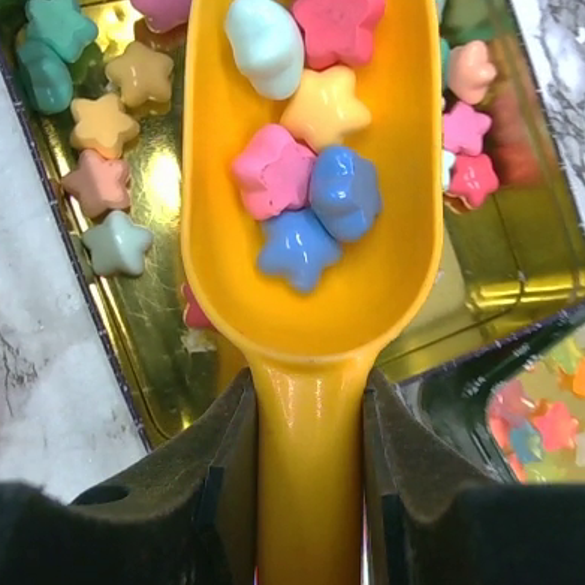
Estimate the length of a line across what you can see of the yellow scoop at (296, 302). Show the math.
Actual size ≈ 4.8 cm
Opposite edges: (199, 302), (422, 302)
Size in pixels = 422 - 199 = 223 px
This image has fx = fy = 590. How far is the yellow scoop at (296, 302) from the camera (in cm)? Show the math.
Distance = focal length * actual size / size in pixels = 590 * 4.8 / 223 = 12.7 cm
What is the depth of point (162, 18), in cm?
21.2
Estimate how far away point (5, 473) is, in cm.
20.9
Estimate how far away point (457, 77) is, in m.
0.235
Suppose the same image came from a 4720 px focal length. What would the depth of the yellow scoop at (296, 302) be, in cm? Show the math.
Distance = focal length * actual size / size in pixels = 4720 * 4.8 / 223 = 101.6 cm
